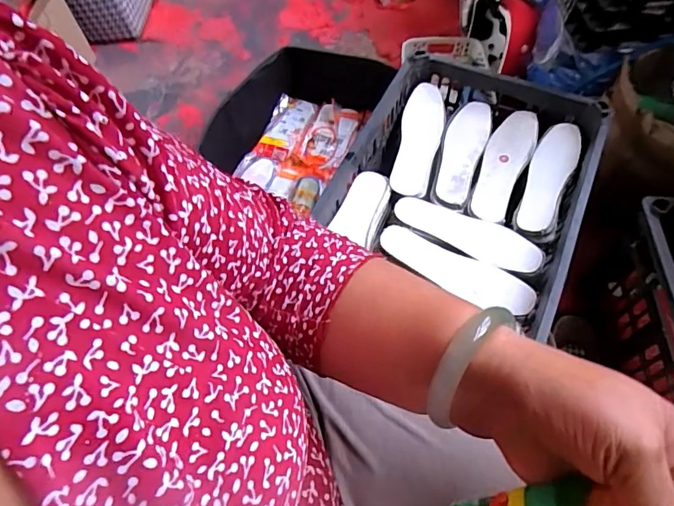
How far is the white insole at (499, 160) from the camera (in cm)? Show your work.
Opposite edges: (525, 110), (480, 219)
Real size ≈ 19.0 cm
Apparent size = sqrt((525 - 480)^2 + (219 - 110)^2) = 118 px
Focal length ≈ 480 px
Depth = focal length * real size / apparent size = 480 * 19.0 / 118 = 77.3 cm
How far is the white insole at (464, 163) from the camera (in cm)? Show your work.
Opposite edges: (478, 101), (442, 205)
Real size ≈ 18.1 cm
Apparent size = sqrt((478 - 442)^2 + (205 - 101)^2) = 110 px
Depth = focal length * real size / apparent size = 480 * 18.1 / 110 = 79.0 cm
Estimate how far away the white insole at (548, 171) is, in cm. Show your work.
Opposite edges: (569, 123), (529, 233)
Real size ≈ 18.2 cm
Apparent size = sqrt((569 - 529)^2 + (233 - 123)^2) = 117 px
Depth = focal length * real size / apparent size = 480 * 18.2 / 117 = 74.7 cm
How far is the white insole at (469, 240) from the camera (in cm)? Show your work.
Opposite edges: (394, 208), (544, 262)
Real size ≈ 23.7 cm
Apparent size = sqrt((544 - 394)^2 + (262 - 208)^2) = 159 px
Depth = focal length * real size / apparent size = 480 * 23.7 / 159 = 71.5 cm
